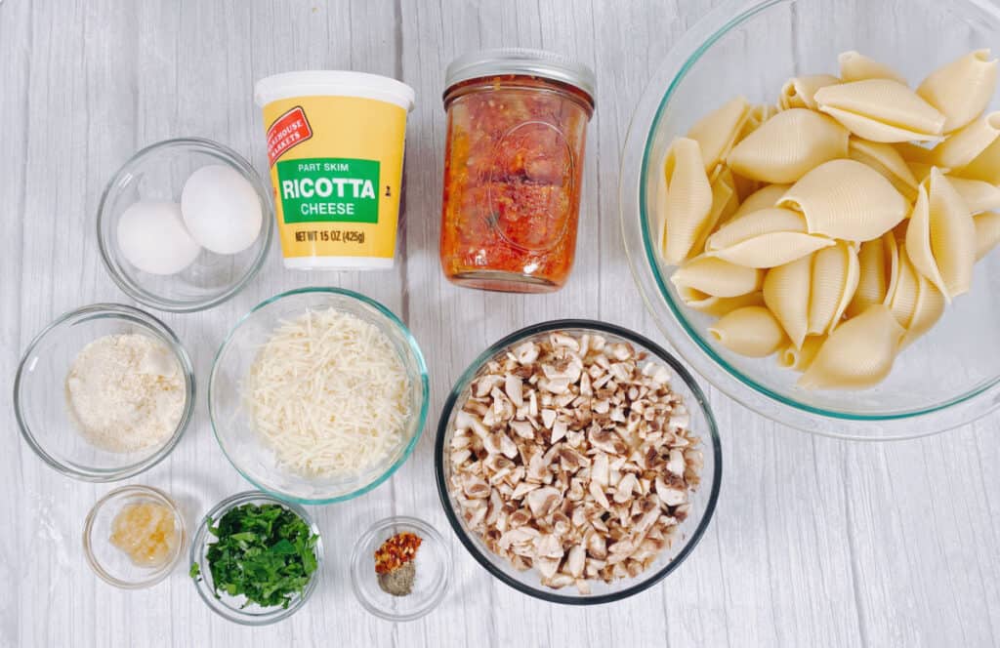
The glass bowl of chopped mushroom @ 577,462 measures six inches across.
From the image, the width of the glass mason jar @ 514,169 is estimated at three inches.
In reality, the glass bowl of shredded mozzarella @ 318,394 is five inches wide.
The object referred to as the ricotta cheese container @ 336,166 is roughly four inches long.
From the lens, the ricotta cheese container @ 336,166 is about twenty-two inches away.
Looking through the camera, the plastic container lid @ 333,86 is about twenty-one inches away.
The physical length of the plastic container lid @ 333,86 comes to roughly three inches.
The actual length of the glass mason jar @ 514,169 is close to five inches.
